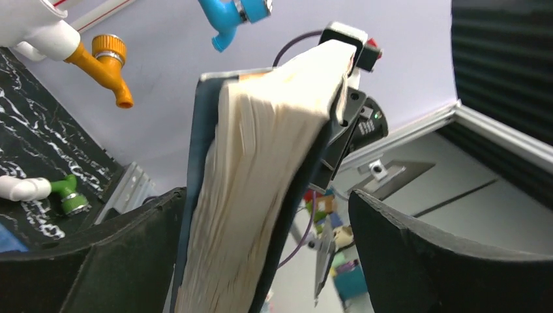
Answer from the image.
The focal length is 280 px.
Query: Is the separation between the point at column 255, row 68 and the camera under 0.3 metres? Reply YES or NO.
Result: NO
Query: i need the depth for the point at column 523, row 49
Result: 2.319 metres
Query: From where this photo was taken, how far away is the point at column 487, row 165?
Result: 3.030 metres
